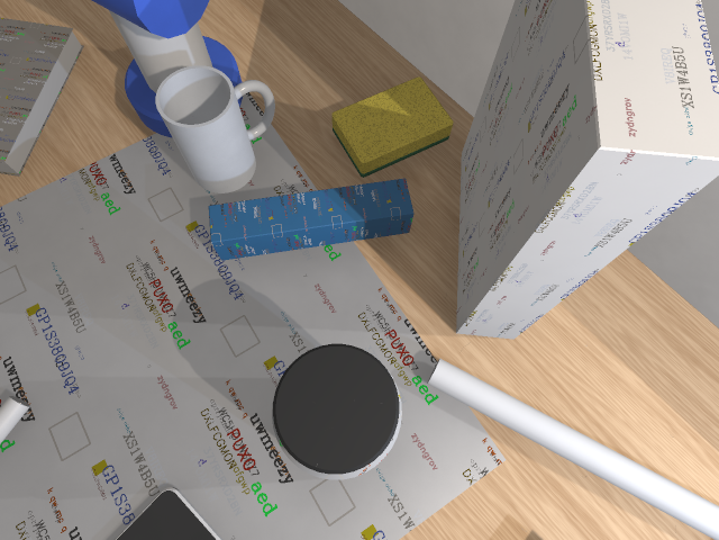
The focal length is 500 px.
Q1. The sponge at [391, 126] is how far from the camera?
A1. 20.0 inches

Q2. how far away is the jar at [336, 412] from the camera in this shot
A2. 11.3 inches

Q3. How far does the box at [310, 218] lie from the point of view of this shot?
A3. 17.8 inches

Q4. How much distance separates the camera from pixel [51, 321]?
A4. 18.0 inches

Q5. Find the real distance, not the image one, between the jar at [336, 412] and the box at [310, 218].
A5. 8.3 inches

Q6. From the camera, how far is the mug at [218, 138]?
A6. 17.1 inches

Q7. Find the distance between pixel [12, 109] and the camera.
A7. 20.2 inches

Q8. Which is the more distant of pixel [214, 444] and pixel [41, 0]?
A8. pixel [41, 0]

